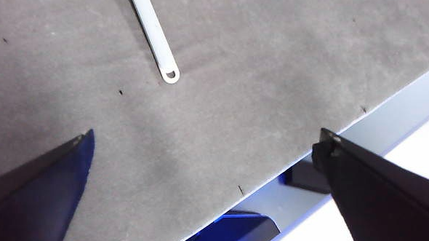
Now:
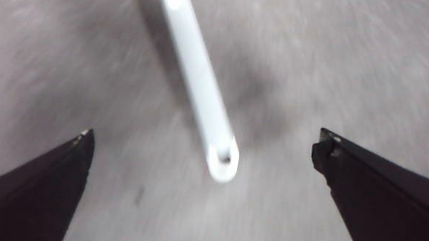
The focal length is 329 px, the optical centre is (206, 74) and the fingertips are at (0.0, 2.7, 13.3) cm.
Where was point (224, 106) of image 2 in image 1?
[169, 48]
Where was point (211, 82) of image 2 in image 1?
[161, 33]
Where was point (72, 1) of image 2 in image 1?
out of view
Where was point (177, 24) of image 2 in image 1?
[139, 2]
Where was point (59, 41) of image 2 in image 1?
[64, 10]
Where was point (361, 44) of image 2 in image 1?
[245, 24]
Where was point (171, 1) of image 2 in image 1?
out of view
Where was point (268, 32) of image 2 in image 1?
[193, 15]
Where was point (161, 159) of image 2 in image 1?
[132, 73]
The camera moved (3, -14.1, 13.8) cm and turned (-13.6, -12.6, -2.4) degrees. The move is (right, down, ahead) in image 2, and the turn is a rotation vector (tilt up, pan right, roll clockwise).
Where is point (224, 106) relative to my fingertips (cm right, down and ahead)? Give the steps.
In image 1: (169, 48)
Lens distortion: small
With the camera's turn undone = (169, 48) rotated by (13.6, 12.6, 2.4) degrees = (245, -34)
Parallax in y = -34 - 106 = -140 px
Pixels from centre = -34 - 74 = -108 px
Depth = (focal length × move down - pixels from centre × move ahead) / parallax = (329 × (-14.1) - (-108) × 13.8) / (-140) = (-4638.9 - (-1490.4)) / (-140) = -3148.5 / (-140) = 22.5 cm
Right of the camera = (x - centre x) × depth / focal length = (224 - 206) × 22.5 / 329 = 1.2 cm
Down from the camera = (y - centre y) × depth / focal length = (106 - 74) × 22.5 / 329 = 2.2 cm
Offset = (right, down, depth) - fingertips = (1.2, 2.2, 22.5) - (0.0, 2.7, 13.3) = (1.2, -0.5, 9.2) cm
Between the fingers? no
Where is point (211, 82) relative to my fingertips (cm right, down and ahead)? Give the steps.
In image 1: (161, 33)
Lens distortion: small
With the camera's turn undone = (161, 33) rotated by (13.6, 12.6, 2.4) degrees = (237, -51)
Parallax in y = -51 - 82 = -133 px
Pixels from centre = -51 - 74 = -125 px
Depth = (focal length × move down - pixels from centre × move ahead) / parallax = (329 × (-14.1) - (-125) × 13.8) / (-133) = (-4638.9 - (-1725)) / (-133) = -2913.9 / (-133) = 21.9 cm
Right of the camera = (x - centre x) × depth / focal length = (211 - 206) × 21.9 / 329 = 0.3 cm
Down from the camera = (y - centre y) × depth / focal length = (82 - 74) × 21.9 / 329 = 0.5 cm
Offset = (right, down, depth) - fingertips = (0.3, 0.5, 21.9) - (0.0, 2.7, 13.3) = (0.3, -2.2, 8.6) cm
Between the fingers? no
